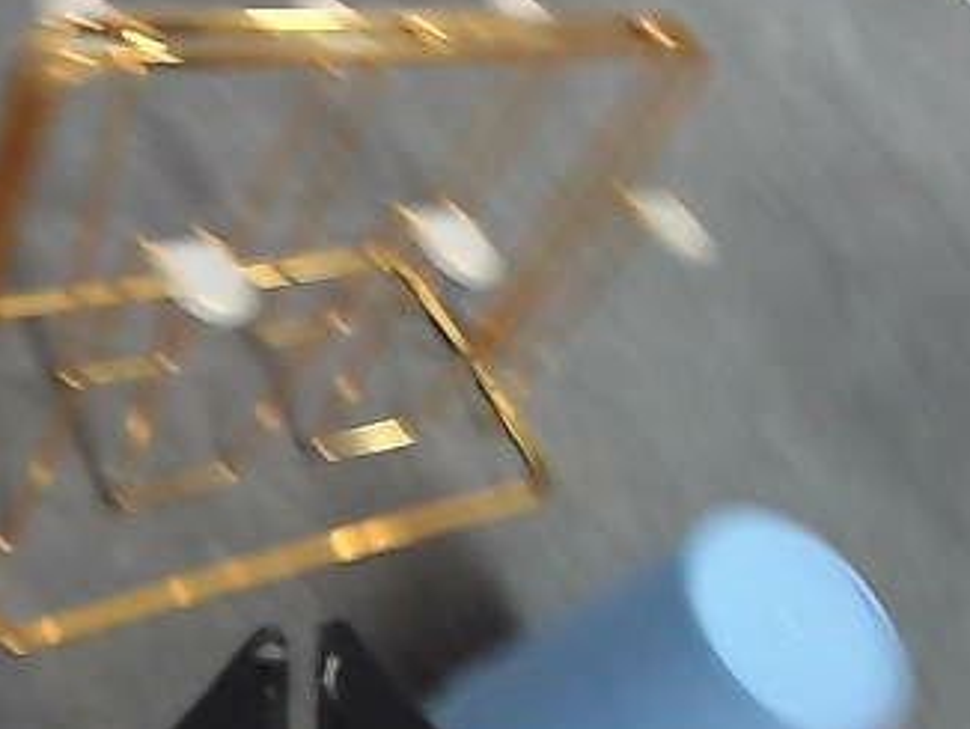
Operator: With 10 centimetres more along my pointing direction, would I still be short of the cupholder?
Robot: Yes.
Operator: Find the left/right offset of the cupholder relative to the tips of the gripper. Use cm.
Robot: Something like 2.0 centimetres to the left.
